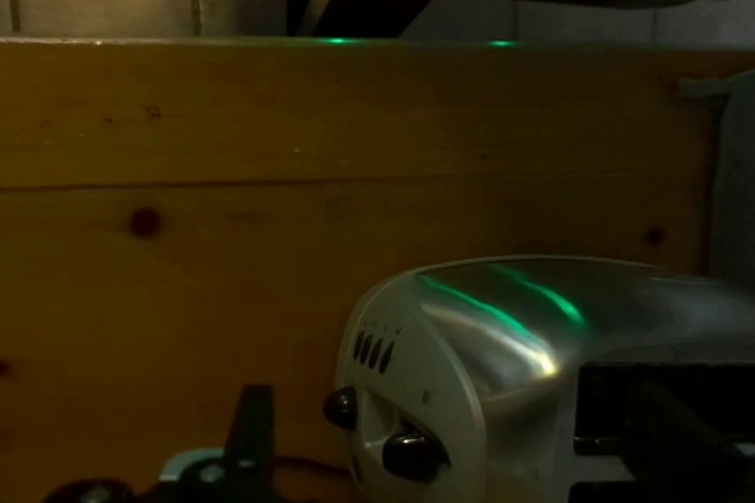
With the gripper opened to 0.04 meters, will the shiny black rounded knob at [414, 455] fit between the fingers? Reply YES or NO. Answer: YES.
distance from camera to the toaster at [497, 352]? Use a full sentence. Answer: Seen from the camera, the toaster at [497, 352] lies at a depth of 0.27 meters.
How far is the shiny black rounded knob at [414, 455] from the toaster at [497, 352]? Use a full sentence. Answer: The real-world distance between the shiny black rounded knob at [414, 455] and the toaster at [497, 352] is approximately 0.06 meters.
